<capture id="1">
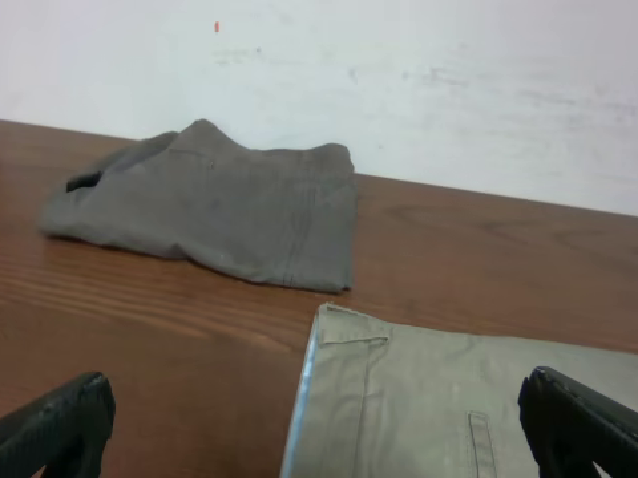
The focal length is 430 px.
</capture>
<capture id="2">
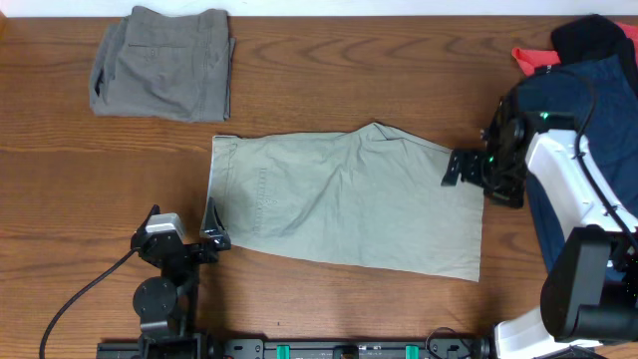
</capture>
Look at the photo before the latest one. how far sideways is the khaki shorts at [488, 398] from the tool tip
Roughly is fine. About 12cm to the right.
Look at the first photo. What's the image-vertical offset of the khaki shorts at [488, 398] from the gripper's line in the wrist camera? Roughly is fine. Just 16cm down.
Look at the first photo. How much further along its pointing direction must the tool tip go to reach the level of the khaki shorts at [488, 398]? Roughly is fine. 15cm in the pointing direction.
